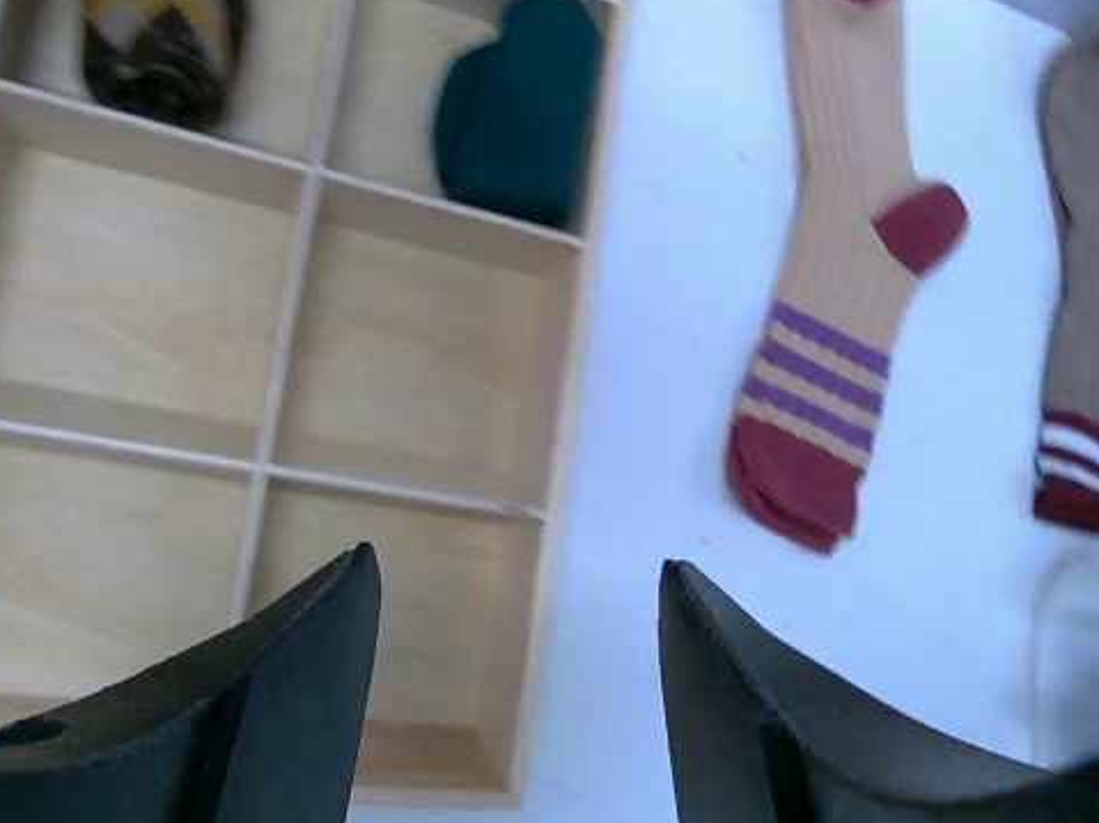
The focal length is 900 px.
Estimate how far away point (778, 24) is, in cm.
46.3
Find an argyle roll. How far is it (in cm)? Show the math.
Location: (157, 5)
Opposite edges: (83, 21), (246, 21)
Size in the image = 246 - 83 = 163 px
Physical size ~ 5.7 cm
Depth = focal length * physical size / size in the image = 900 * 5.7 / 163 = 31.5 cm
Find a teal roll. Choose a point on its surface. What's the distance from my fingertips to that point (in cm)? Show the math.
Where the fingertips would meet: pixel (518, 575), depth ~ 14.9 cm
Teal roll: pixel (512, 108), depth ~ 35.5 cm
Forward = object depth - fingertip depth = 35.5 - 14.9 = 20.6 cm
Right of the fingertips ~ -1.0 cm
Down from the fingertips ~ -16.0 cm
Straight-line distance = sqrt(forward**2 + right**2 + down**2) = sqrt(20.6**2 + (-1.0)**2 + (-16.0)**2) = 26.1 cm
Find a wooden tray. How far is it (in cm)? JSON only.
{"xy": [122, 280], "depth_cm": 34.1}
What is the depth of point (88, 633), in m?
0.330
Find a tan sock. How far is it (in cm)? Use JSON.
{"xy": [834, 257], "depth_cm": 45.6}
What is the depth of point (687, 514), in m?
0.428
